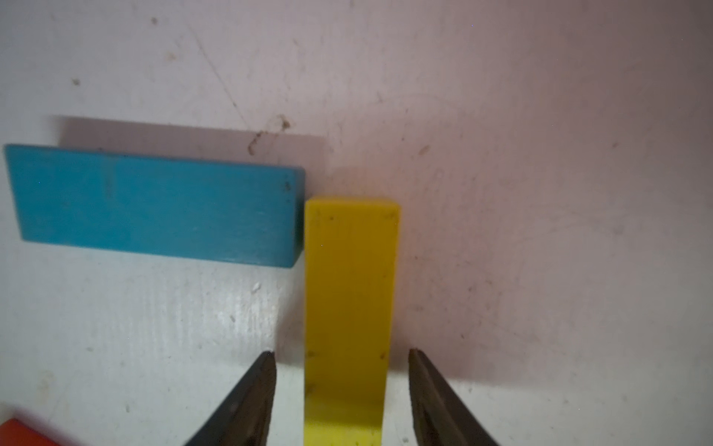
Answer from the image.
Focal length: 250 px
Query: Looking at this photo, what's the depth of the spot at <137, 300>?
A) 149 mm
B) 228 mm
C) 97 mm
D) 63 mm
Result: C
Query: For this image, determine the depth of the spot at <493, 367>.
A) 47 mm
B) 102 mm
Result: B
Query: Taking 170 mm as the threshold, is the spot at <331, 359> beyond it from the camera?
A) No
B) Yes
Result: A
Query: From where this photo was taken, how far away is the spot at <144, 26>?
A) 339 mm
B) 127 mm
C) 78 mm
D) 208 mm
Result: C
Query: What distance separates the spot at <156, 132> from the camera?
A) 169 mm
B) 336 mm
C) 667 mm
D) 85 mm
Result: D
Query: How far from the camera would you say the spot at <597, 124> is?
A) 17 mm
B) 81 mm
C) 37 mm
Result: B
Query: Depth estimate for the spot at <301, 300>, please.
A) 47 mm
B) 98 mm
Result: B
